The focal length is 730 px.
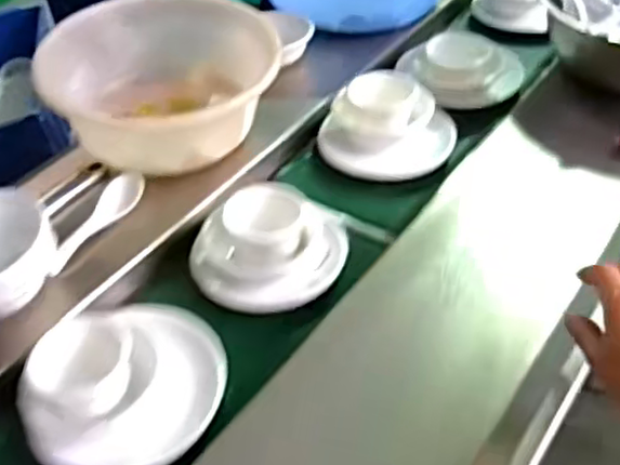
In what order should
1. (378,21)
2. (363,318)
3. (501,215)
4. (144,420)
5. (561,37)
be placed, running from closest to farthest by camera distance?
(144,420) → (363,318) → (501,215) → (561,37) → (378,21)

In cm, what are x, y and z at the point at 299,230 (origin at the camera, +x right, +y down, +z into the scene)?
(-1.2, -0.3, 69.4)

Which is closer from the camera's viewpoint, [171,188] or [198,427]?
[198,427]

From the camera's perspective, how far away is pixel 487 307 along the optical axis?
631mm

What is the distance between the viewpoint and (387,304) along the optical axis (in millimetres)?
637

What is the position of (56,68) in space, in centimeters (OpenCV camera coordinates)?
(-28.9, -18.7, 80.0)

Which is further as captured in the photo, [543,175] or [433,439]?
[543,175]

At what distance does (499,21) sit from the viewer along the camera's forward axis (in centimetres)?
106.1

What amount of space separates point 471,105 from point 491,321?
13.31 inches

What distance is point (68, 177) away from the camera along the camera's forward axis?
769 millimetres

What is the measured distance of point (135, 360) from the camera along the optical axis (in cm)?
59.8

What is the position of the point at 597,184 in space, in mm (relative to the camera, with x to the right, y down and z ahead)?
(286, -50, 754)

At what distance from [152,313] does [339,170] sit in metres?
0.308

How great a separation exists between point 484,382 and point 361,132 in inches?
13.59

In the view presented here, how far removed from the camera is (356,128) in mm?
847

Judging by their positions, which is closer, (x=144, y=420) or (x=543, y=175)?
(x=144, y=420)

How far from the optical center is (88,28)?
82.7 cm

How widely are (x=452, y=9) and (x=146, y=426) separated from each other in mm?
762

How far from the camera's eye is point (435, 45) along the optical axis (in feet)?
2.934

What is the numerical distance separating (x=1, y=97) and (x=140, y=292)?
1163 mm

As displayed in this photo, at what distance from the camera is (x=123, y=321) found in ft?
2.029

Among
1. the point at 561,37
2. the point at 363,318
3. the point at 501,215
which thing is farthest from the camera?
the point at 561,37

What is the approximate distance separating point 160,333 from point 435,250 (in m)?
0.257
